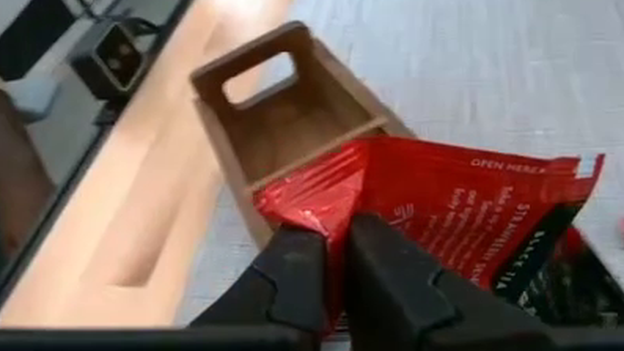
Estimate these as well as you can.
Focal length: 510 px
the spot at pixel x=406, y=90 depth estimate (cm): 31
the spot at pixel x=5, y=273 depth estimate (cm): 30
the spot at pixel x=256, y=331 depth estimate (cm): 4
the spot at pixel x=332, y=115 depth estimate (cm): 29
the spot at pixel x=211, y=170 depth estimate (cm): 31
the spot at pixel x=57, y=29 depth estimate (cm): 293
